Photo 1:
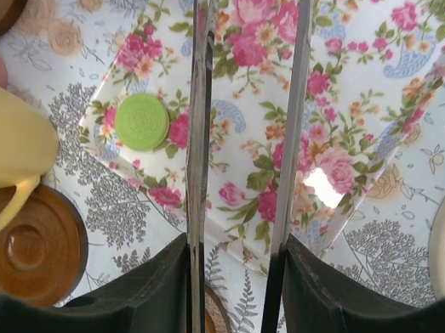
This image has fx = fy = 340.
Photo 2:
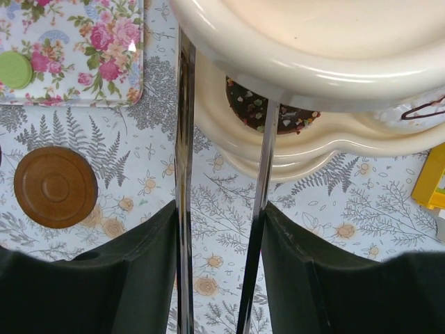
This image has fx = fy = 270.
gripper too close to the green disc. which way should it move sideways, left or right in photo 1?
right
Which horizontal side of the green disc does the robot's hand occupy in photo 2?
right
